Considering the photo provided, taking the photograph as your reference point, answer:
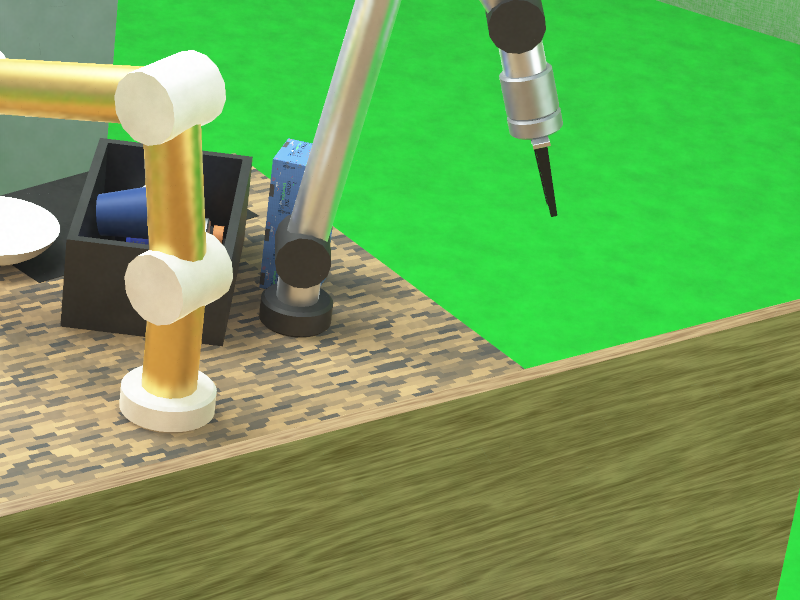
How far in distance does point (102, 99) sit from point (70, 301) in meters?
0.361

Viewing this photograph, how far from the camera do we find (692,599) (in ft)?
10.047

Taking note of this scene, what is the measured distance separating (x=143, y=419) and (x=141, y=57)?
282.7cm

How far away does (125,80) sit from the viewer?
10.017 feet

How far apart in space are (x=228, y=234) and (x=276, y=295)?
0.110m

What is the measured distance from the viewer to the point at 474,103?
19.446 feet

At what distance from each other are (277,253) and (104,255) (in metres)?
0.212

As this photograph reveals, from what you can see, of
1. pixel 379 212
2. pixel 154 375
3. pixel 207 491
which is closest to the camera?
pixel 207 491

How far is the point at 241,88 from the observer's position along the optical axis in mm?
5852

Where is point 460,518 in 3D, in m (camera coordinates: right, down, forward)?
(0.060, 0.218, 2.771)

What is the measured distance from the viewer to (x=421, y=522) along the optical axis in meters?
2.739

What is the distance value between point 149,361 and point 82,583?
0.715 metres

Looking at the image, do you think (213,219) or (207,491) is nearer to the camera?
(207,491)

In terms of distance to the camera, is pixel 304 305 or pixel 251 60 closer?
pixel 304 305

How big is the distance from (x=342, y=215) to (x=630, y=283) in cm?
57.4

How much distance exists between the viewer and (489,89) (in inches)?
236.40

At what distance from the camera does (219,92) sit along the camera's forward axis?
3.090 metres

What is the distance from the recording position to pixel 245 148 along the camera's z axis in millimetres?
5588

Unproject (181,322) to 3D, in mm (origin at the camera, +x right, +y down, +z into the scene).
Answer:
(-249, 26, 3160)

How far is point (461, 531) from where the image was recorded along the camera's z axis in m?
2.780

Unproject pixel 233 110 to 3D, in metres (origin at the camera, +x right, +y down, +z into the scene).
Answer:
(-0.345, -0.392, 5.746)

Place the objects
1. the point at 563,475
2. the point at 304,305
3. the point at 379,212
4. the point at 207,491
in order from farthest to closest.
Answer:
the point at 379,212 > the point at 304,305 > the point at 563,475 > the point at 207,491

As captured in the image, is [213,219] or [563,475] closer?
[563,475]
